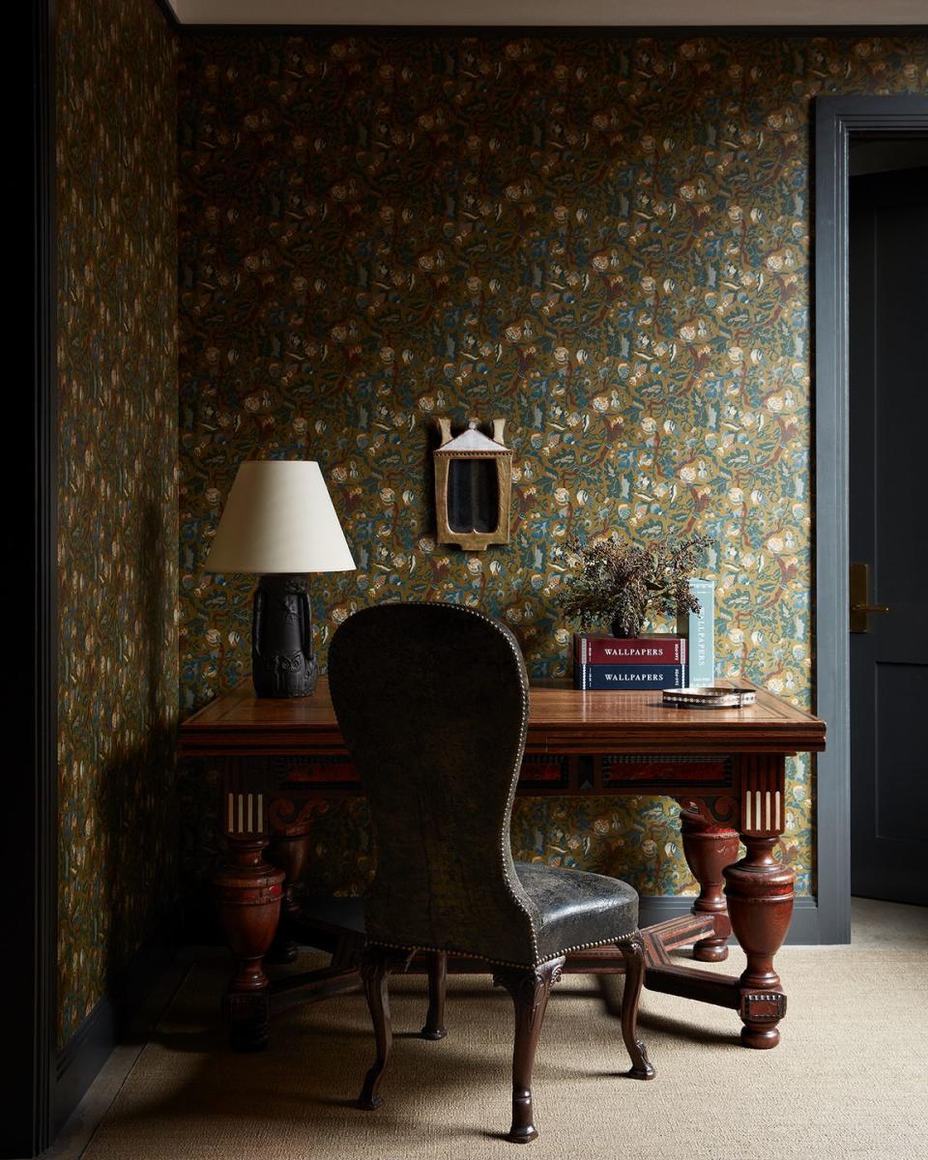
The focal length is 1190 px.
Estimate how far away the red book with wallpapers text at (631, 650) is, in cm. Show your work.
Edges: (574, 650), (687, 650)
Actual span ≈ 31.5 cm
Apparent span = 687 − 574 = 113 px
Depth = focal length × actual span / apparent span = 1190 × 31.5 / 113 = 331.7 cm
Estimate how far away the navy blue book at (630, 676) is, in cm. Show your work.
Edges: (574, 678), (686, 678)
Actual span ≈ 31.4 cm
Apparent span = 686 − 574 = 112 px
Depth = focal length × actual span / apparent span = 1190 × 31.4 / 112 = 333.6 cm
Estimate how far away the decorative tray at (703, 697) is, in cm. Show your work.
Edges: (662, 697), (756, 697)
Actual span ≈ 23.9 cm
Apparent span = 756 − 662 = 94 px
Depth = focal length × actual span / apparent span = 1190 × 23.9 / 94 = 302.6 cm
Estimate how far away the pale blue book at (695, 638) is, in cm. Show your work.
Edges: (696, 578), (696, 687)
Actual span ≈ 30.8 cm
Apparent span = 687 − 578 = 109 px
Depth = focal length × actual span / apparent span = 1190 × 30.8 / 109 = 336.3 cm
